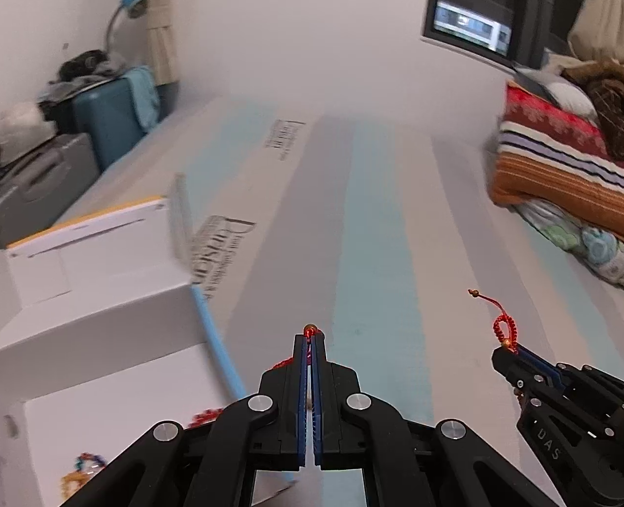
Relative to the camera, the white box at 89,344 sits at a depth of 27 centimeters.
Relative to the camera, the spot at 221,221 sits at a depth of 60 centimeters.
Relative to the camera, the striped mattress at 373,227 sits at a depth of 65 centimeters.
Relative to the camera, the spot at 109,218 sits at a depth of 43 centimeters.
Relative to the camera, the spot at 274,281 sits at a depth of 49 centimeters.
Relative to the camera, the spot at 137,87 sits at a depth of 83 centimeters.
